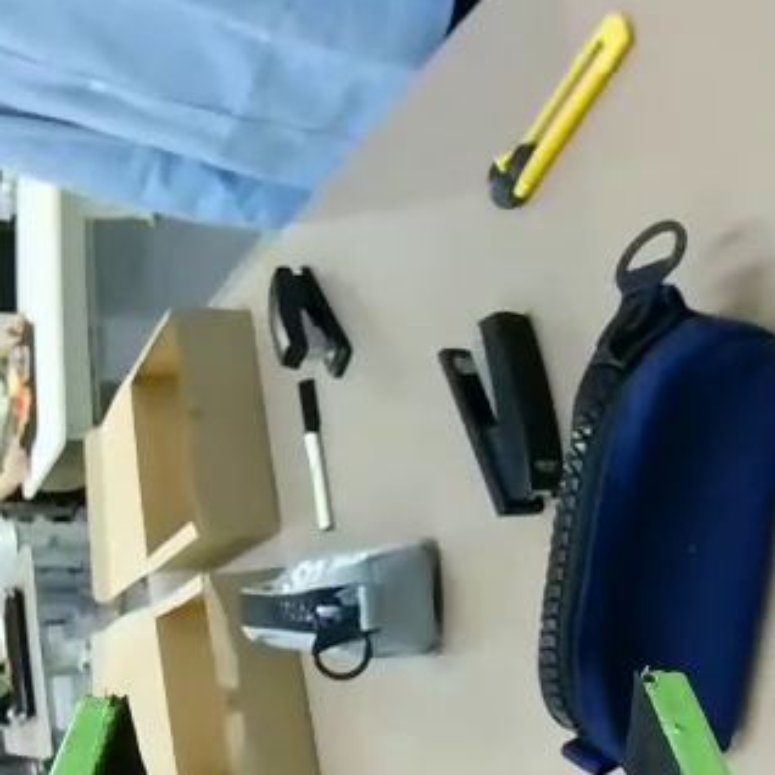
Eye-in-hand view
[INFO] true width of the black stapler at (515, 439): 5.5cm
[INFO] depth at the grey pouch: 58.9cm
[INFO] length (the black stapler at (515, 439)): 11.4cm
